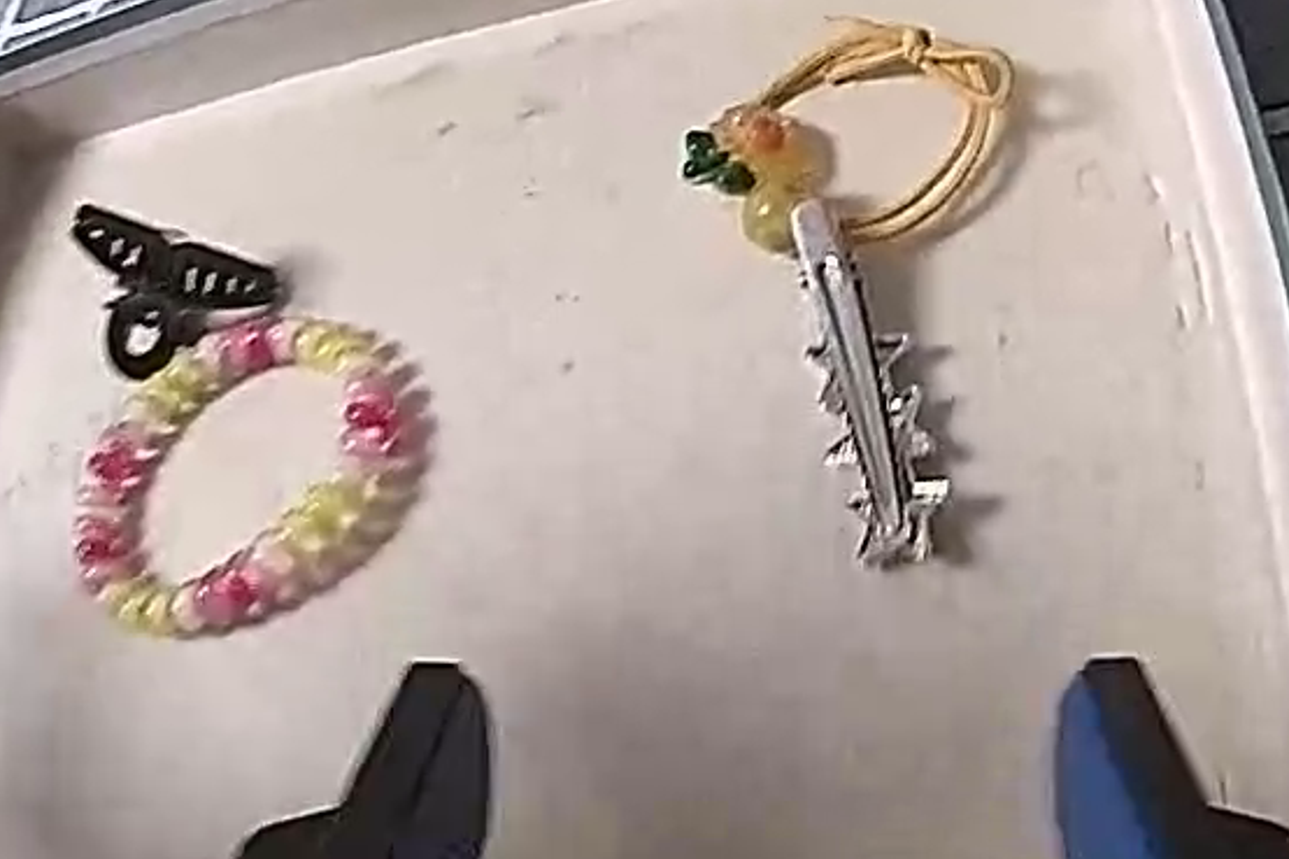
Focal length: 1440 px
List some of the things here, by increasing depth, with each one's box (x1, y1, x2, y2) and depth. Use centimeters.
colorful beaded bracelet: [74, 314, 426, 638], 24.1 cm
yellow hair tie: [684, 21, 1017, 254], 25.1 cm
black hair clip: [72, 205, 284, 382], 27.2 cm

